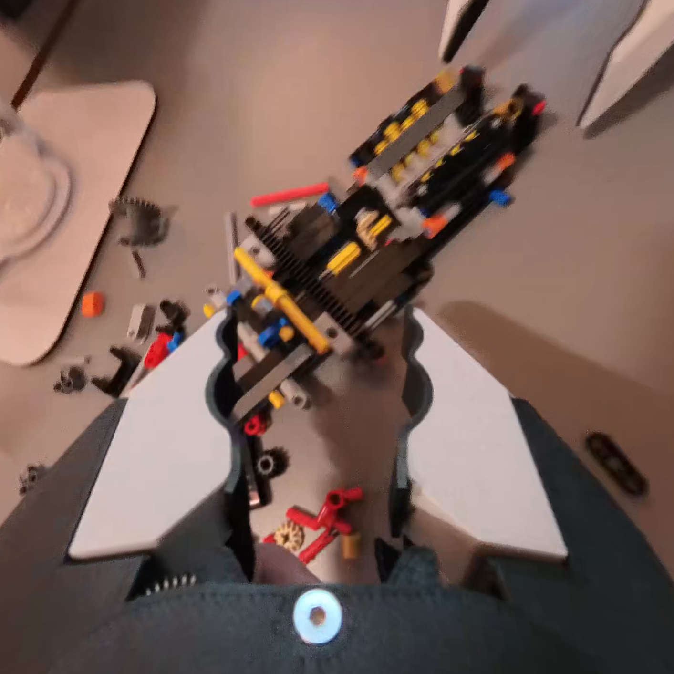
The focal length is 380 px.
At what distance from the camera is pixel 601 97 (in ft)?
0.521

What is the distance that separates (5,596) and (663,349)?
0.648 ft

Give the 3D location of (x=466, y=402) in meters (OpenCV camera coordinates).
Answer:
(0.030, 0.016, 0.090)

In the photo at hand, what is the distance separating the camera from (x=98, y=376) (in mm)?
217

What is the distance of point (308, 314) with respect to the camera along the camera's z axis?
0.170 metres

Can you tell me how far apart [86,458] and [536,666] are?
0.260 ft

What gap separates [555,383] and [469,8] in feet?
0.529

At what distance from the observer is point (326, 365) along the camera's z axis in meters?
0.185

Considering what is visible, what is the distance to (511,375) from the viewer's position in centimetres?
16.1

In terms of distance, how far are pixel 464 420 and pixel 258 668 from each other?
0.059 metres

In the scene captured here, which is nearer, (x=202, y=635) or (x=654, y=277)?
(x=202, y=635)

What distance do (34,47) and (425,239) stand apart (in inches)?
17.82

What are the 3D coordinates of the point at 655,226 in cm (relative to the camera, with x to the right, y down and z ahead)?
(12.8, -4.4, 16.3)

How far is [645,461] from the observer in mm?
140

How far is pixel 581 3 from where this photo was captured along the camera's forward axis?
0.205 m

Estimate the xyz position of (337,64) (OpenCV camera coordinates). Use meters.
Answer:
(0.000, -0.166, 0.243)

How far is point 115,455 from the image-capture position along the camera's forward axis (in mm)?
73

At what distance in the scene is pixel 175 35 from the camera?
305 millimetres

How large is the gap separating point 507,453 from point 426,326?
0.162ft
